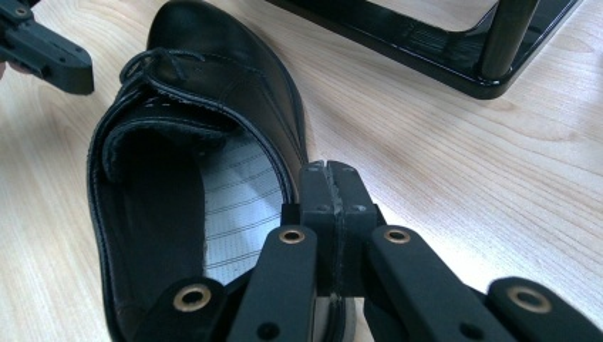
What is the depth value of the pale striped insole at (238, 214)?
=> 20.3 cm.
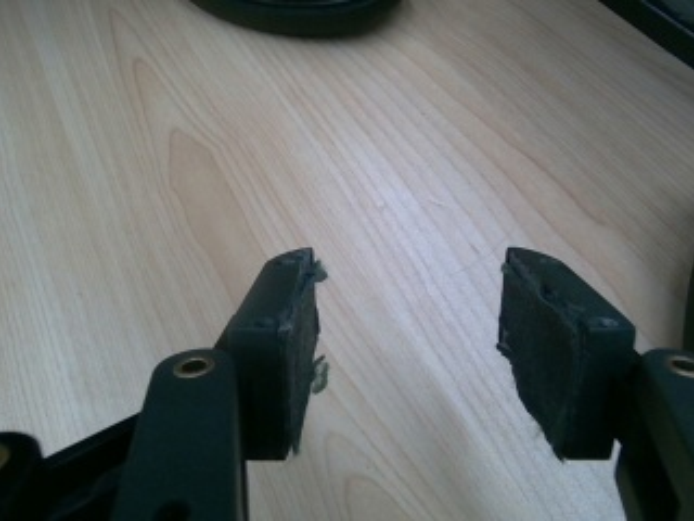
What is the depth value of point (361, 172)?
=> 20.4 cm.
